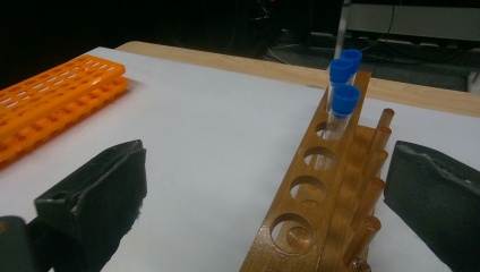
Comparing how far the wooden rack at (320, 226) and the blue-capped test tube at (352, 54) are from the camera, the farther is the blue-capped test tube.
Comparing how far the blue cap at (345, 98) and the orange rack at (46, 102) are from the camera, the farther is the orange rack.
